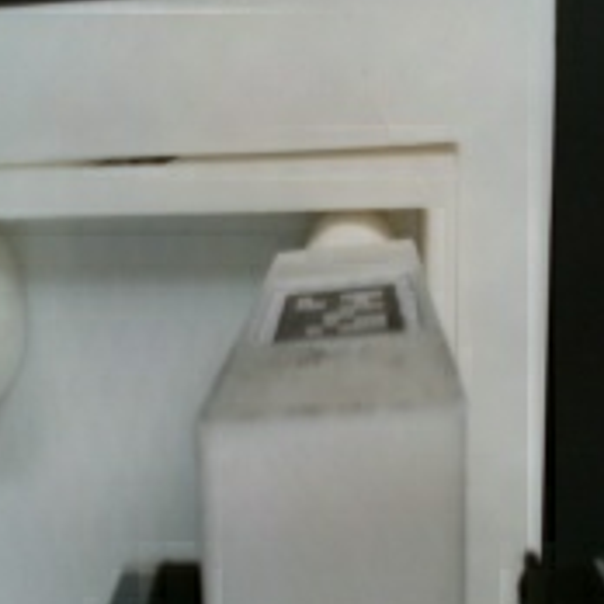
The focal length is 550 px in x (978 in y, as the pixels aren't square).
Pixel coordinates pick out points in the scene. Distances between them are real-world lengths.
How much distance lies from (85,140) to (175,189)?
0.074ft

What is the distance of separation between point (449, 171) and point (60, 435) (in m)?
0.13

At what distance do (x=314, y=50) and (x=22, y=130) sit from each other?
0.07m

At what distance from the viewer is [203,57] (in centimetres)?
12.9

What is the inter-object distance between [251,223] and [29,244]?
2.65 inches

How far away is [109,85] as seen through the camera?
0.436 ft

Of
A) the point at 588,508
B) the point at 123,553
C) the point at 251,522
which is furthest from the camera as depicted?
the point at 123,553

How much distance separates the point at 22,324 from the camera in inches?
6.76

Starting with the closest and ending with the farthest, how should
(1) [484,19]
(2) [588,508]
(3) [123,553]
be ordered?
(1) [484,19]
(2) [588,508]
(3) [123,553]

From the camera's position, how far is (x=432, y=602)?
70 millimetres

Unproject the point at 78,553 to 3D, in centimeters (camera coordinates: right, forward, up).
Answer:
(-7.2, 18.2, -4.6)

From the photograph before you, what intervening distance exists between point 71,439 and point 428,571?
0.457 feet

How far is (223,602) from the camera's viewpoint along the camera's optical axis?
0.07 metres

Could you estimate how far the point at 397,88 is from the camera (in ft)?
0.41

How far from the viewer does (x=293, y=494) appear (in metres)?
0.07

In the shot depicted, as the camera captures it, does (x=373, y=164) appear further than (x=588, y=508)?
No

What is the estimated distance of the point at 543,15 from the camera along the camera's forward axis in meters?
0.12

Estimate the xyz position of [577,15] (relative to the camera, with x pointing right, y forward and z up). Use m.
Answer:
(0.073, 0.141, 0.042)

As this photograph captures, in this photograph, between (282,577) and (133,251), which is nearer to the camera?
(282,577)

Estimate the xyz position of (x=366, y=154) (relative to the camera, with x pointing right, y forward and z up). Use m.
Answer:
(0.015, 0.127, 0.019)

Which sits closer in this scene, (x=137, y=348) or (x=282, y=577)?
(x=282, y=577)

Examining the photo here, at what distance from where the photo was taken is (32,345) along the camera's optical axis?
17.4cm

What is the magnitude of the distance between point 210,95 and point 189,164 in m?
0.01
